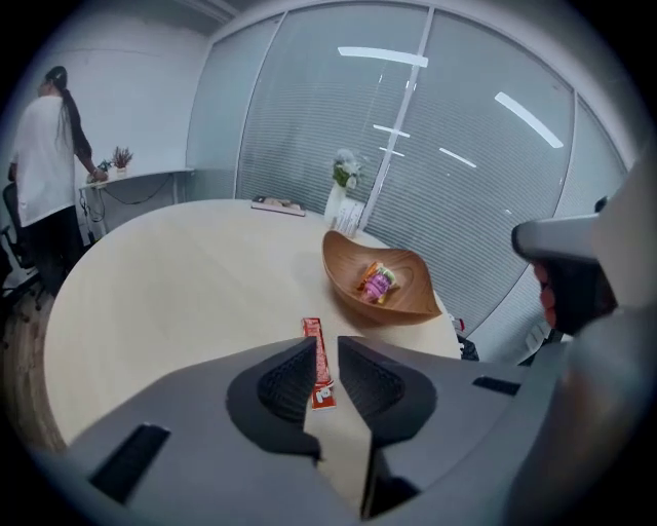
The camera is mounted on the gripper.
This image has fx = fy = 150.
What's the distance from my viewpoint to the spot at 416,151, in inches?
Around 24.7 inches.

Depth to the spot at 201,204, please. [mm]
Around 506 millimeters.

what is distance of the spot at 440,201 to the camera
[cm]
Around 67.7 centimeters.

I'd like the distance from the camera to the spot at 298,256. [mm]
Around 381 millimeters.

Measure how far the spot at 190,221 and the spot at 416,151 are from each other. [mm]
Around 1006 millimeters.

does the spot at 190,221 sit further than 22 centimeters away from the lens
Yes.

